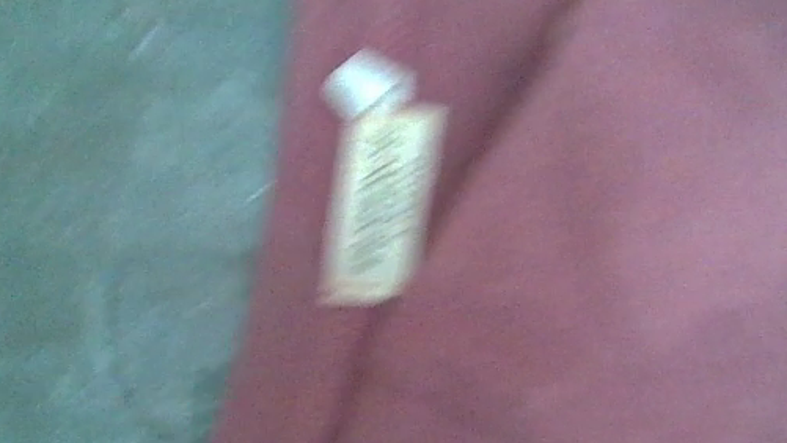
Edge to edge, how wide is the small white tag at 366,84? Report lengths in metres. around 0.017 m
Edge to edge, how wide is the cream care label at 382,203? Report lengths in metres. around 0.020 m
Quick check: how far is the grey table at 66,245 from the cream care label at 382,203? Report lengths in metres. around 0.063 m
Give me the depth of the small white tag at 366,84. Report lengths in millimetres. around 128 mm
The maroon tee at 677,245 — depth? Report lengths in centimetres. around 14.2 cm
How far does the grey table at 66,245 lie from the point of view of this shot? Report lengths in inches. around 4.8 in
